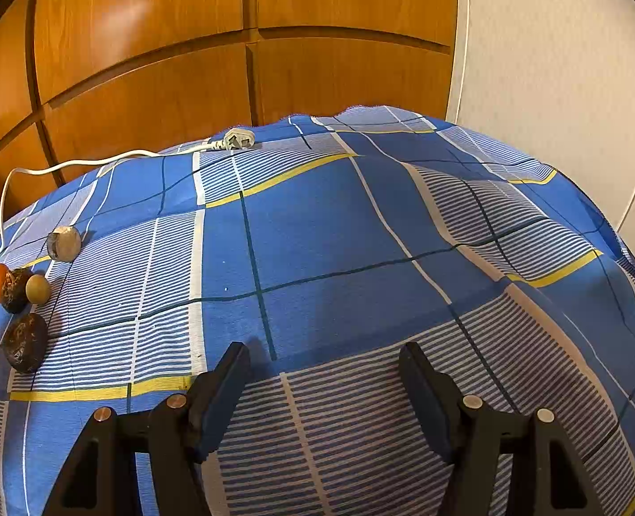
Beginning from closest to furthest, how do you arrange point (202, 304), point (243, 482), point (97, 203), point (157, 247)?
point (243, 482)
point (202, 304)
point (157, 247)
point (97, 203)

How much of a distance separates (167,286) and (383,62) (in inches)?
18.93

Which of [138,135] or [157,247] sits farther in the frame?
[138,135]

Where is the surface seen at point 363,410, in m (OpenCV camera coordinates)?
(0.019, 0.062, 0.098)

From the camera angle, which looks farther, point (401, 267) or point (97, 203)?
point (97, 203)

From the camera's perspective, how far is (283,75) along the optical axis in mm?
358

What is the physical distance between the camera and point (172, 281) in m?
0.153

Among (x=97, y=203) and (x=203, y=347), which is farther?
(x=97, y=203)

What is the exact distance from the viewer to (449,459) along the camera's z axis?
0.053 m

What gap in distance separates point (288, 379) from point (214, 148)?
288mm

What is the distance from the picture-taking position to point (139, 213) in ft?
0.712

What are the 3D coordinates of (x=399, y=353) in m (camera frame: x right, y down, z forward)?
(0.038, 0.044, 0.117)

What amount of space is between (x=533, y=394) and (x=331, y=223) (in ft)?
0.540

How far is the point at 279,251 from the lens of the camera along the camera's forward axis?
6.76 inches

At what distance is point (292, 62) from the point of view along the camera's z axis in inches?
13.68

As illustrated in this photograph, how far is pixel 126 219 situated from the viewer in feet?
0.693

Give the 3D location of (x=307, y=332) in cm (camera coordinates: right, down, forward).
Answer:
(-0.5, 3.6, 12.8)

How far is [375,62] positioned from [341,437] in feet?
1.680

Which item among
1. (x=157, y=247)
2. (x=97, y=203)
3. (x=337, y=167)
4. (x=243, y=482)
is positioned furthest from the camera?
(x=97, y=203)

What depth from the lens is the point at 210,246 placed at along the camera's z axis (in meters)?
0.177

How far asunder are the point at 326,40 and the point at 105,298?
0.448 meters

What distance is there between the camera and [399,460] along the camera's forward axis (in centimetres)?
8.0

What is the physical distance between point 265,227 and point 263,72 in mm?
312
